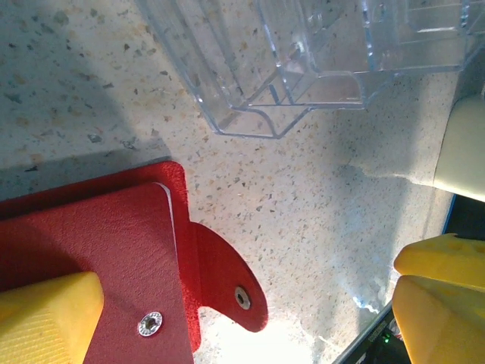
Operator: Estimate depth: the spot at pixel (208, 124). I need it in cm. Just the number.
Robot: 12.6
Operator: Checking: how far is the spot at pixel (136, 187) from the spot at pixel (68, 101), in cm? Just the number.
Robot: 3.3
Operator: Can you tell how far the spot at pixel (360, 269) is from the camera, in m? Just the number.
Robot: 0.302
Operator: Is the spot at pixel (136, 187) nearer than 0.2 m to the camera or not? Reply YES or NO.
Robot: YES.
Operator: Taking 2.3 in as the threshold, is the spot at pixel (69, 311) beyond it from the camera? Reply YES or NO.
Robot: YES.
